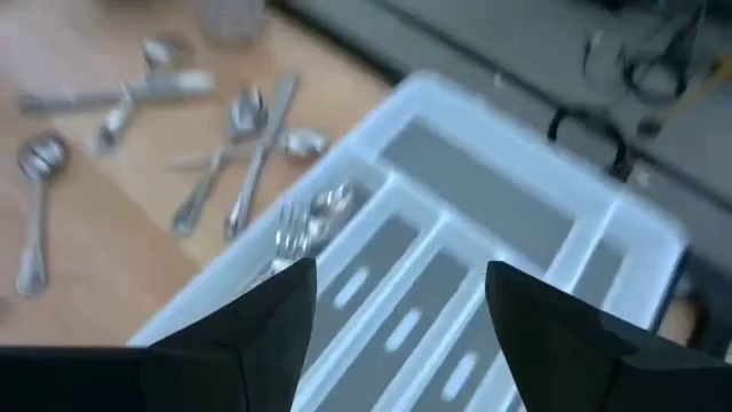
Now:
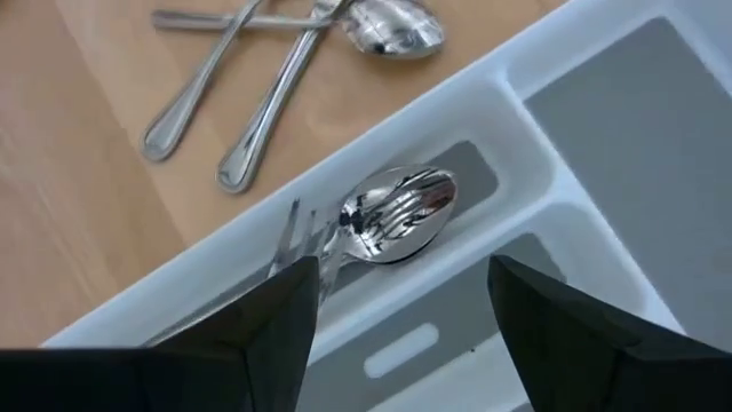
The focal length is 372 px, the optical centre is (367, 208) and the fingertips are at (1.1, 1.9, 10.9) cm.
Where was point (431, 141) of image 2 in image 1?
[333, 181]
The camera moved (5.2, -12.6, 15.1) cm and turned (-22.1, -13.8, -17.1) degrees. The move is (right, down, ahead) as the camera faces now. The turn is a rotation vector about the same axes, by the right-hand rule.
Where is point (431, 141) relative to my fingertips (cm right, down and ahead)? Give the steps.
Same point in image 1: (333, 181)
Lens distortion: small
Corrected for the turn = (333, 181) rotated by (22.1, 13.8, 17.1) degrees = (458, 29)
Disparity in y = 29 - 141 = -112 px
Pixels from centre = 29 - 208 = -179 px
Depth = (focal length · move down - pixels from centre · move ahead) / disparity = (372 · (-12.6) - (-179) · 15.1) / (-112) = (-4687.2 - (-2702.9)) / (-112) = -1984.3 / (-112) = 17.7 cm
Right of the camera = (x - centre x) · depth / focal length = (431 - 367) · 17.7 / 372 = 3.0 cm
Down from the camera = (y - centre y) · depth / focal length = (141 - 208) · 17.7 / 372 = -3.2 cm
Offset = (right, down, depth) - fingertips = (3.0, -3.2, 17.7) - (1.1, 1.9, 10.9) = (1.9, -5.1, 6.8) cm
Between the fingers? no
